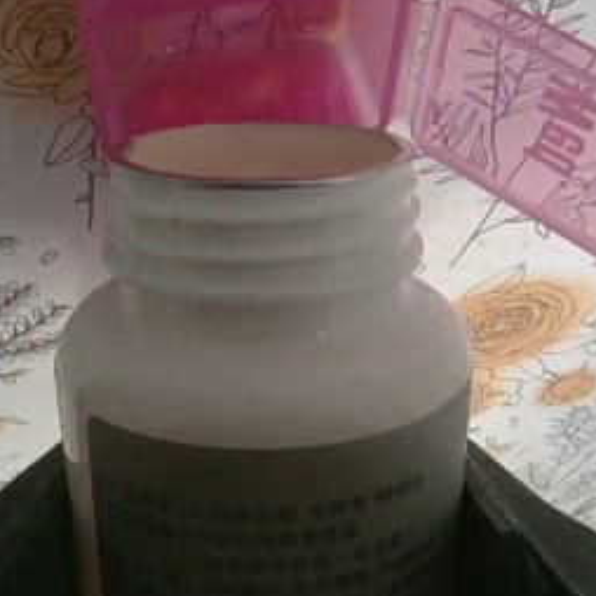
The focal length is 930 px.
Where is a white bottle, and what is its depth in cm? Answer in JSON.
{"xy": [266, 376], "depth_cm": 9.2}
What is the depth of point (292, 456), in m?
0.093
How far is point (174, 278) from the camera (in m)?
0.094
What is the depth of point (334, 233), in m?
0.091
